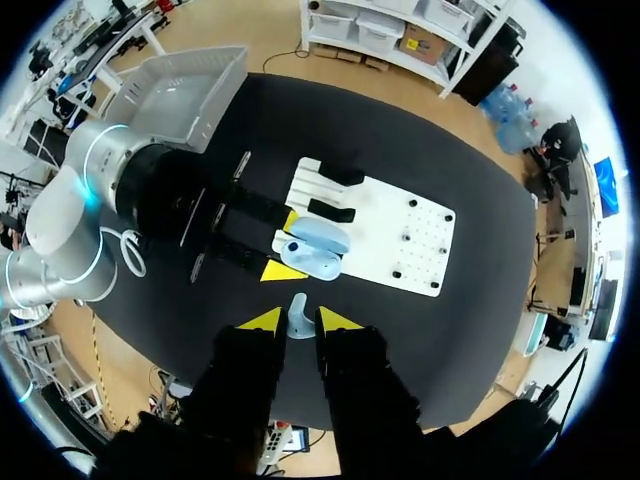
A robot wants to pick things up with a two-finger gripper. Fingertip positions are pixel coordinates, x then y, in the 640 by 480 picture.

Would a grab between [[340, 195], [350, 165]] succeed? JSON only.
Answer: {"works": true}

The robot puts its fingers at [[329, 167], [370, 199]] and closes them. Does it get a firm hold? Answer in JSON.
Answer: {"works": false, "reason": "finger_hits_object"}

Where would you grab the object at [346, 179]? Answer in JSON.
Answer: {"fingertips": [[335, 190], [342, 165]]}

